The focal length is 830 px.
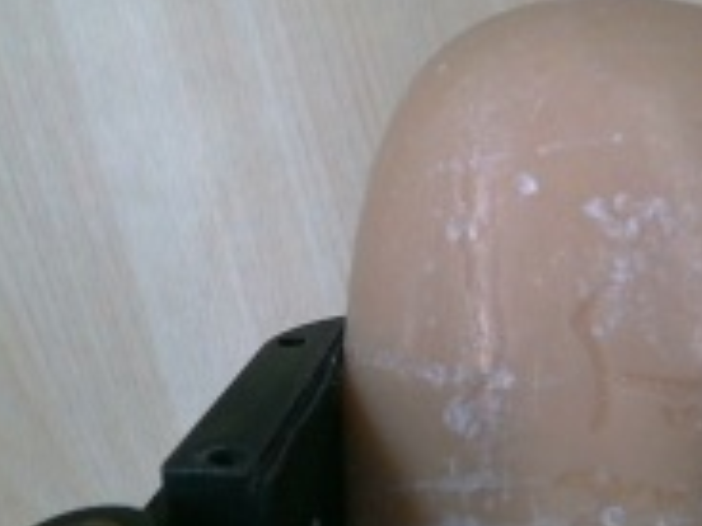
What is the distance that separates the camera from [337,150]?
156 millimetres

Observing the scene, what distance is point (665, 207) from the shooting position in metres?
0.067

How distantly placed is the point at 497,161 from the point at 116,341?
0.109m

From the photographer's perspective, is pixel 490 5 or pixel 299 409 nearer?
pixel 299 409

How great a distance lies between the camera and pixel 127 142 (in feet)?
0.541

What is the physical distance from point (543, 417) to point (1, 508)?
5.12 inches

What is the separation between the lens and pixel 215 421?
76 mm

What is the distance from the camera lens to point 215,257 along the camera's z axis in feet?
0.525

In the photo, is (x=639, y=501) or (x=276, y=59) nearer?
(x=639, y=501)

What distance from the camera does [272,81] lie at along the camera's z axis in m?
0.160

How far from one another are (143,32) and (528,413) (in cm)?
12.2

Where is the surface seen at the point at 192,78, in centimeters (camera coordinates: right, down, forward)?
(-2.8, -3.4, 16.3)

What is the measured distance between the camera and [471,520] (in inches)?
2.85

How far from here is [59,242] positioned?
16.6 centimetres

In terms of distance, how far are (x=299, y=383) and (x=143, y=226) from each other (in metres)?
0.090

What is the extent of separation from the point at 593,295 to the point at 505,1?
0.097m

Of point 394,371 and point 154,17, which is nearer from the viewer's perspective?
point 394,371

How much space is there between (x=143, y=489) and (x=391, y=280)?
10.2 centimetres

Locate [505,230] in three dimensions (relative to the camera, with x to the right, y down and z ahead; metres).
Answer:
(0.013, -0.003, 0.071)

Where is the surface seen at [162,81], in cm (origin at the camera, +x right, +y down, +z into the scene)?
(-3.3, -3.3, 16.4)

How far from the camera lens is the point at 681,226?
6.7 cm
